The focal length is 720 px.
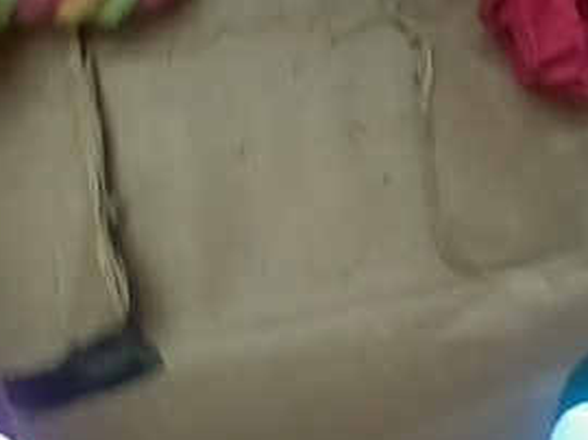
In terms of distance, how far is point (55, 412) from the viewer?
234 mm

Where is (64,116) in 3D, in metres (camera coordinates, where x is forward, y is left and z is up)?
(0.230, 0.075, 0.033)

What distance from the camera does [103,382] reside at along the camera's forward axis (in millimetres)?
236

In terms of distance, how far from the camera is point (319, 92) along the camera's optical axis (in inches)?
9.53

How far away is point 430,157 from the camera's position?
0.799 feet

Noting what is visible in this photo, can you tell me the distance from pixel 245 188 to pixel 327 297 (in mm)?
46

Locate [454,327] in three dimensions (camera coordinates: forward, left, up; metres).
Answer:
(0.246, -0.054, -0.036)

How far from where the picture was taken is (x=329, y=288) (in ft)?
0.809

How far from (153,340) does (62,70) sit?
0.309 ft

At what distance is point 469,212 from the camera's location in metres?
0.245

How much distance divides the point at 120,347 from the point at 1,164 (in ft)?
0.235

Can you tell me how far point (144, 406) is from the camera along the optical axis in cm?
23.4

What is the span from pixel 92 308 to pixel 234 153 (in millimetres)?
68

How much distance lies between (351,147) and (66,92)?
0.316ft

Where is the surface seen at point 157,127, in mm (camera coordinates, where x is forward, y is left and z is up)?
(237, 45, 31)

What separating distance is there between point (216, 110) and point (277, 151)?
0.025m

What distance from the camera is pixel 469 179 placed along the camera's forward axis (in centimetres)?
24.4

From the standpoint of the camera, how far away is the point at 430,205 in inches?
9.68
